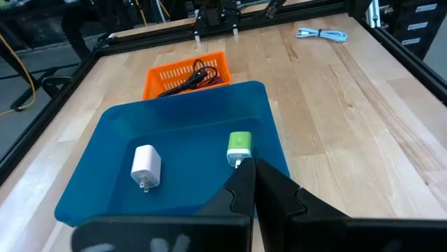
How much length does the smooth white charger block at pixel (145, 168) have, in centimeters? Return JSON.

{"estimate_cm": 6.3}

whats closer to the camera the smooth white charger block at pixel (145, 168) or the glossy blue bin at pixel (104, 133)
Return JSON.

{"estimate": "smooth white charger block"}

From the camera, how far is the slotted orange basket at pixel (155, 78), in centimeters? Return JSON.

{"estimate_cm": 45.7}

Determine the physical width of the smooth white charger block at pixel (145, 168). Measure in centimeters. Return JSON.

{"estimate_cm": 4.2}

